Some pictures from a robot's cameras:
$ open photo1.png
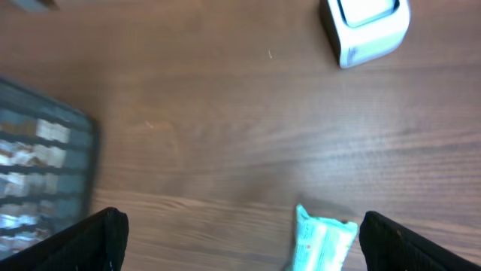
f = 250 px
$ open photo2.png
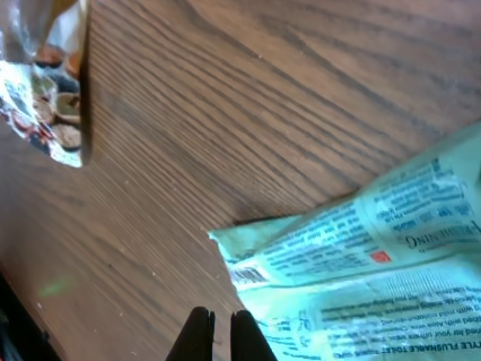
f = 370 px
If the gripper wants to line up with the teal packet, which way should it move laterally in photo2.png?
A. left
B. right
B.
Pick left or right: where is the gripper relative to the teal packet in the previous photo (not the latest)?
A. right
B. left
B.
